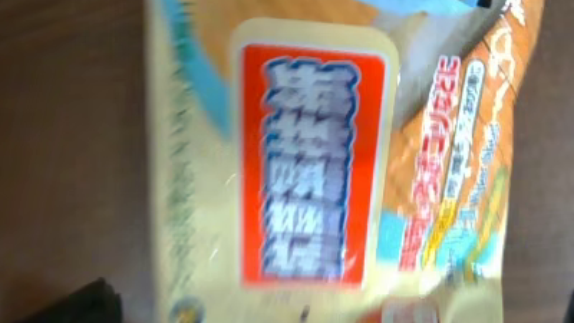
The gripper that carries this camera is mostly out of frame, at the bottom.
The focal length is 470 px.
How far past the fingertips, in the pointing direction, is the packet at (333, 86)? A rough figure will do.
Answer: 7 centimeters
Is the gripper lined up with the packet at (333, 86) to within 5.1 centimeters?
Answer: yes
